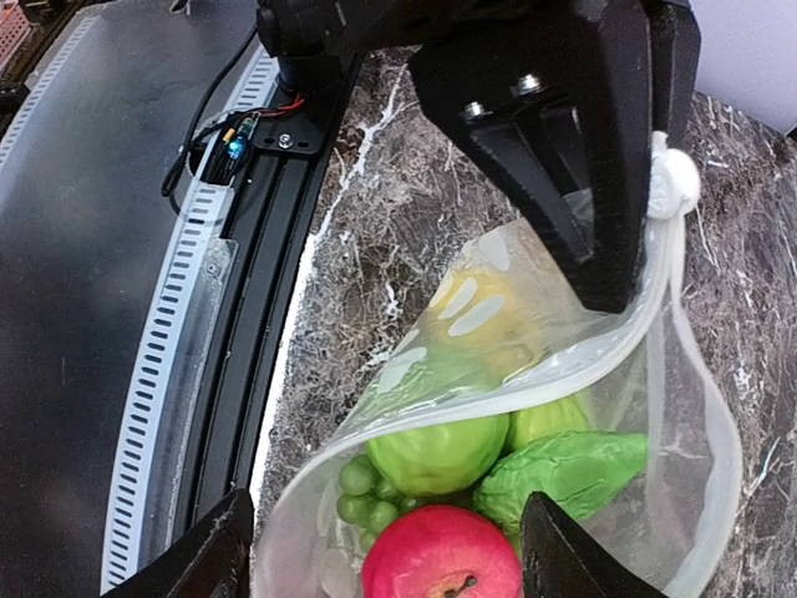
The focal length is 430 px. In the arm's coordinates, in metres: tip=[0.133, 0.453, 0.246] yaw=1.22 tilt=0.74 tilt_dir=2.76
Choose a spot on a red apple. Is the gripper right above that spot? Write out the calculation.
Red apple: at (441, 551)
Spot straight below the gripper: (380, 453)
Error right in the picture ~ 0.023 m
Error up in the picture ~ -0.032 m
Picture right, in the arm's axes = (cos(yaw), sin(yaw)) = (cos(1.22), sin(1.22)) = (0.344, 0.939)
Picture up, in the arm's axes = (-sin(yaw), cos(yaw)) = (-0.939, 0.344)
Move = error right * picture right + error up * picture up = 0.023 * (0.344, 0.939) + (-0.032) * (-0.939, 0.344) = (0.038, 0.011) m
Target = tip + move = (0.133, 0.453) + (0.038, 0.011) = (0.171, 0.464) m
Distance to move = sqrt(0.038**2 + 0.011**2) = 0.040 m
Lined up (within 0.02 m)? 0.040 >= 0.02, so no
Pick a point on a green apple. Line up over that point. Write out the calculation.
Green apple: at (436, 460)
Spot straight below the gripper: (380, 453)
Error right in the picture ~ 0.024 m
Error up in the picture ~ 0.007 m
Picture right, in the arm's axes = (cos(yaw), sin(yaw)) = (cos(1.22), sin(1.22)) = (0.344, 0.939)
Picture up, in the arm's axes = (-sin(yaw), cos(yaw)) = (-0.939, 0.344)
Move = error right * picture right + error up * picture up = 0.024 * (0.344, 0.939) + 0.007 * (-0.939, 0.344) = (0.002, 0.025) m
Target = tip + move = (0.133, 0.453) + (0.002, 0.025) = (0.135, 0.478) m
Distance to move = sqrt(0.002**2 + 0.025**2) = 0.025 m
Lined up before moving (within 0.02 m)? 0.025 >= 0.02, so no
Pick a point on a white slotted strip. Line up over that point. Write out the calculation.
White slotted strip: at (206, 199)
Spot straight below the gripper: (380, 453)
Error right in the picture ~ -0.167 m
Error up in the picture ~ 0.220 m
Picture right, in the arm's axes = (cos(yaw), sin(yaw)) = (cos(1.22), sin(1.22)) = (0.344, 0.939)
Picture up, in the arm's axes = (-sin(yaw), cos(yaw)) = (-0.939, 0.344)
Move = error right * picture right + error up * picture up = -0.167 * (0.344, 0.939) + 0.220 * (-0.939, 0.344) = (-0.264, -0.081) m
Target = tip + move = (0.133, 0.453) + (-0.264, -0.081) = (-0.131, 0.372) m
Distance to move = sqrt((-0.264)**2 + (-0.081)**2) = 0.276 m
Lined up before moving (within 0.02 m)? 0.276 >= 0.02, so no
